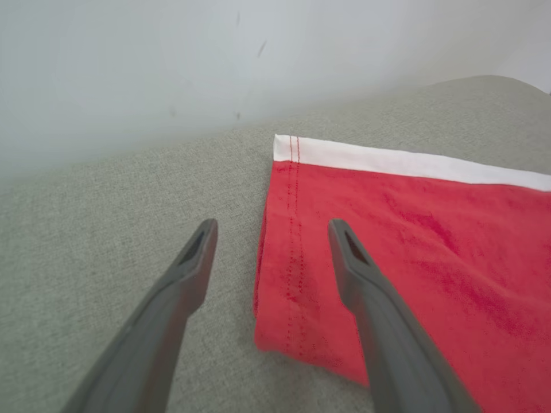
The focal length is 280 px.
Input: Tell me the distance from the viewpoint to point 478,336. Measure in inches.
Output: 5
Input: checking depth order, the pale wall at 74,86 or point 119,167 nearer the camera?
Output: point 119,167
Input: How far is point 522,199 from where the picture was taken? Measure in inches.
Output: 7
